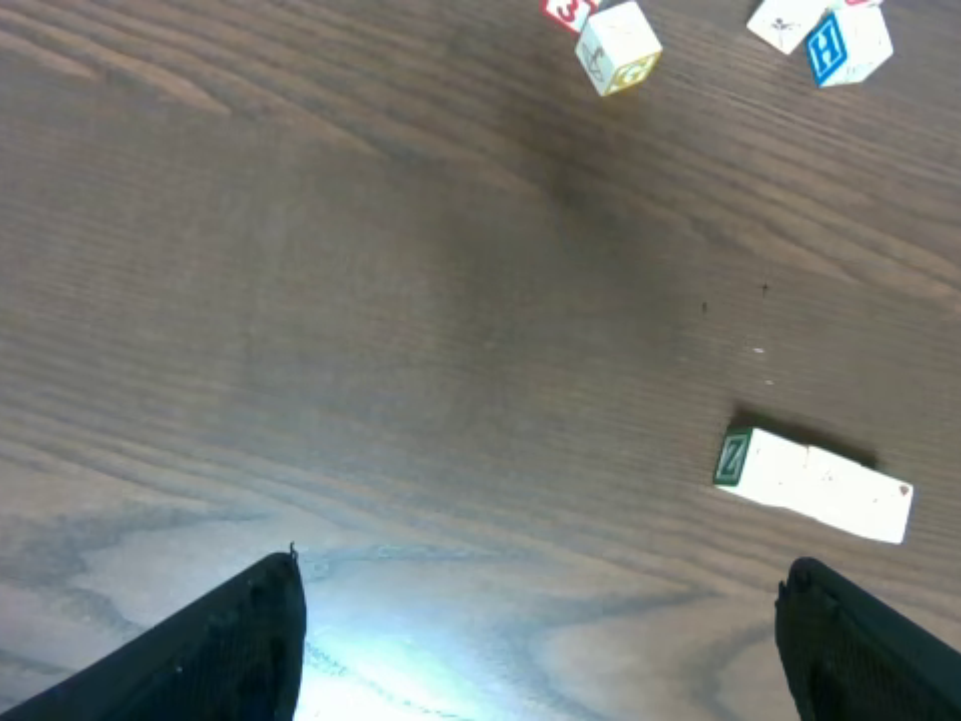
jaw alignment to the block seen at (847, 43) (cm):
right: 16.6; up: 7.3
the block seen at (847, 43) observed depth (cm):
35.3
